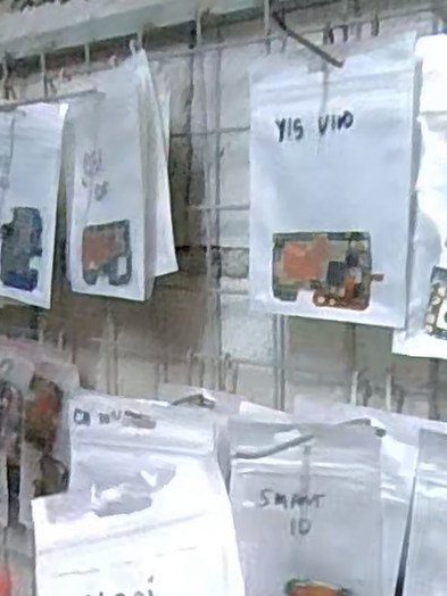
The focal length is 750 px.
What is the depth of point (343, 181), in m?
0.428
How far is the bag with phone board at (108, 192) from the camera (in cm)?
53.7
